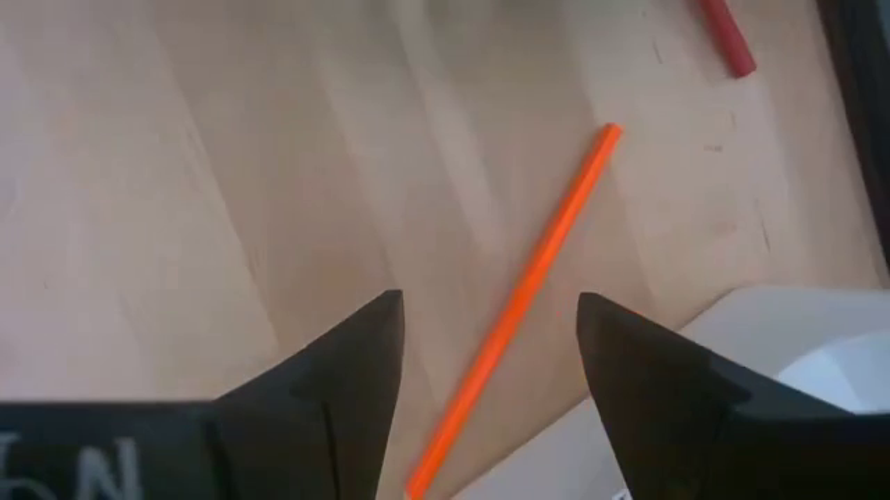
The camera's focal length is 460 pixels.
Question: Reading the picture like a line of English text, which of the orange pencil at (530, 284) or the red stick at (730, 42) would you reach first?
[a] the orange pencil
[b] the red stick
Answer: a

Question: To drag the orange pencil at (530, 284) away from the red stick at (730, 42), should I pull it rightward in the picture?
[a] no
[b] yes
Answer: a

